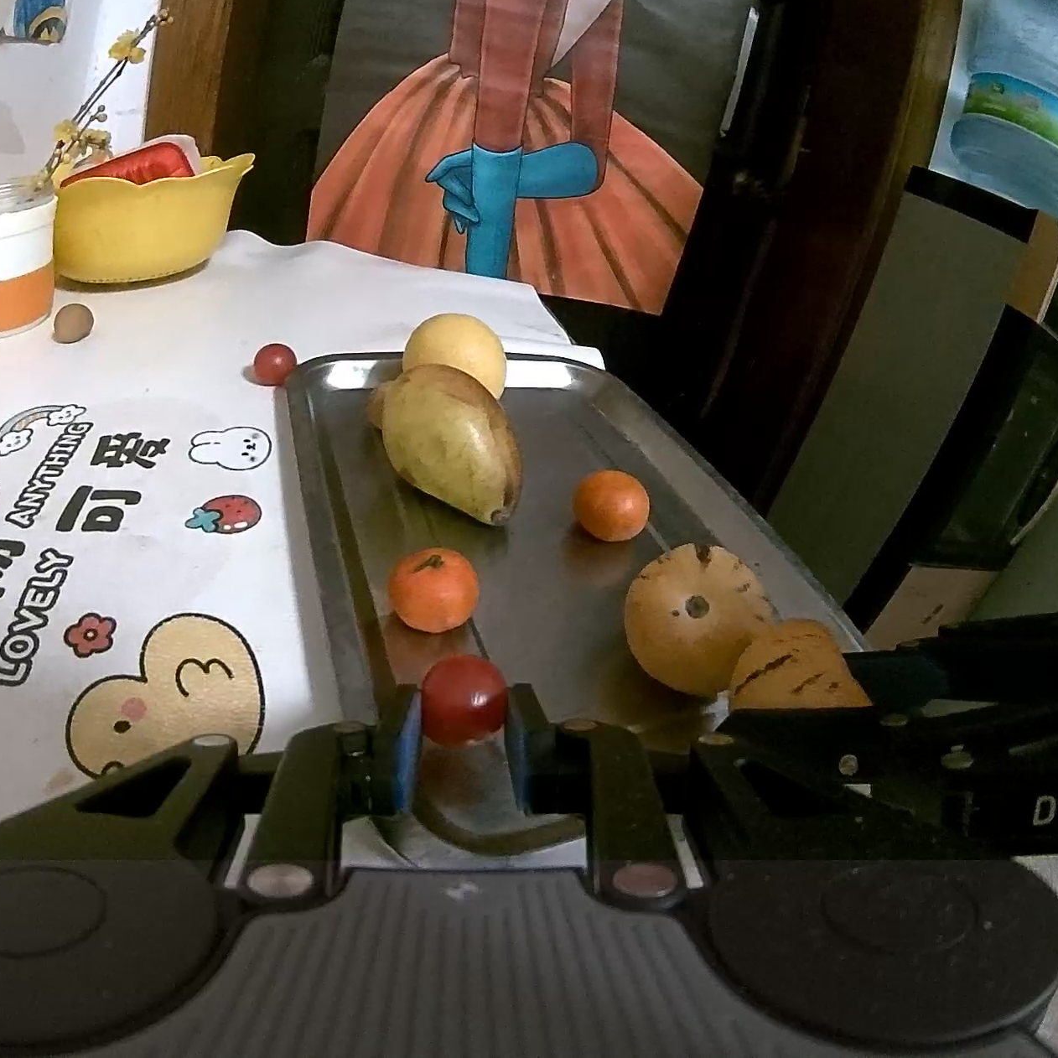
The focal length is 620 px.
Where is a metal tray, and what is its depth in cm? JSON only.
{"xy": [552, 587], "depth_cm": 23.9}
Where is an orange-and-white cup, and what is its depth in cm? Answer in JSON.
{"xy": [2, 223], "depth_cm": 28.5}
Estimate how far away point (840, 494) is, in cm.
74.5
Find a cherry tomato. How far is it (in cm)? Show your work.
Position in the image: (464, 692)
Opposite edges: (464, 656), (464, 744)
Size in the image = 744 - 656 = 88 px
Actual size ~ 2.3 cm
Distance = focal length * actual size / size in the image = 620 * 2.3 / 88 = 16.2 cm
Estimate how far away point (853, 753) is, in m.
0.113
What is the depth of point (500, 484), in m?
0.249
